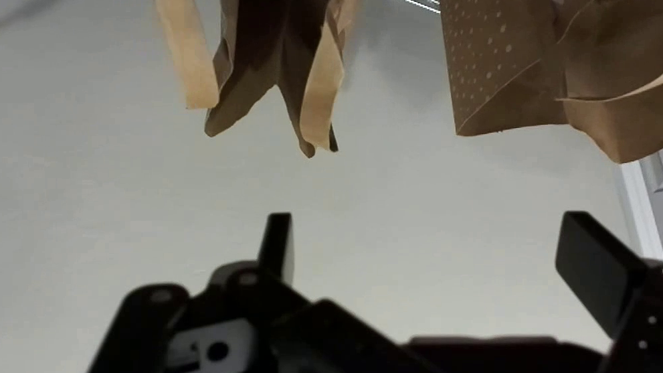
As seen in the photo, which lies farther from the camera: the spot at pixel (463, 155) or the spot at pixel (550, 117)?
The spot at pixel (463, 155).

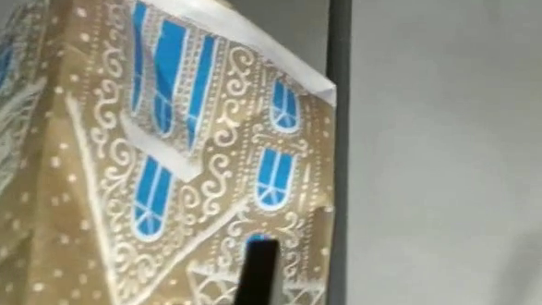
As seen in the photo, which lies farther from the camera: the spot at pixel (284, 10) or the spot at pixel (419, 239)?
The spot at pixel (284, 10).

